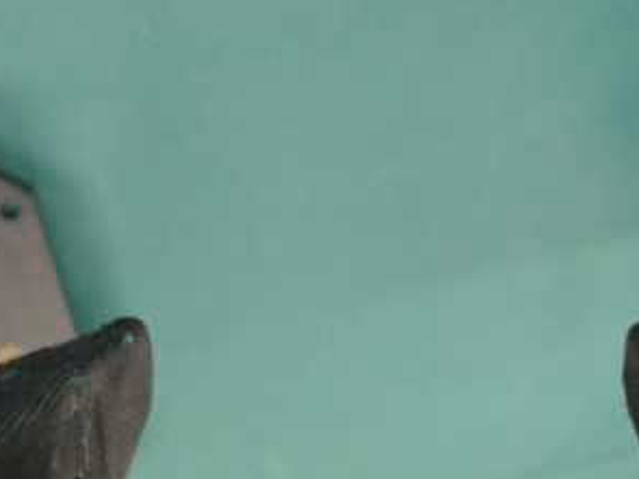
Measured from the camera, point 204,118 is 394 mm away.
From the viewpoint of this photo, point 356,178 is 406 mm away.
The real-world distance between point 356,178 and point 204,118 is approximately 48 mm.
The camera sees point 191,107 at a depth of 393 mm.
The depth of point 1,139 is 389 mm.
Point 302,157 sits 402 mm from the camera.
